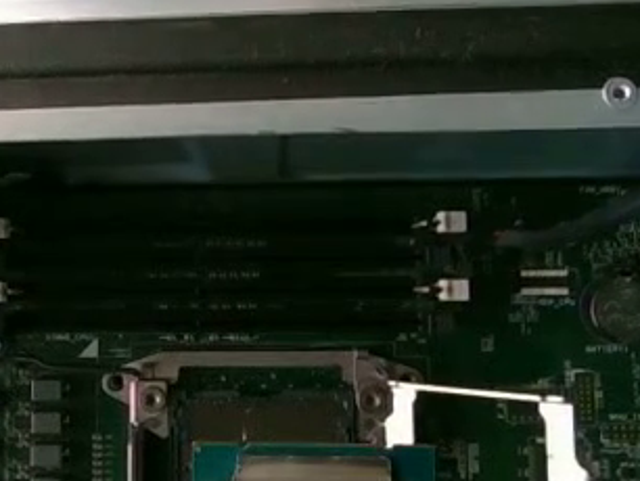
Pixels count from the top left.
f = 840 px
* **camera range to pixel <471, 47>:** 5 in
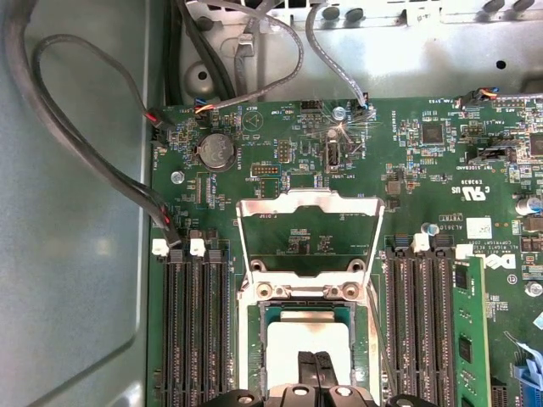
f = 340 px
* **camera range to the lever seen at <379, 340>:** 7 in
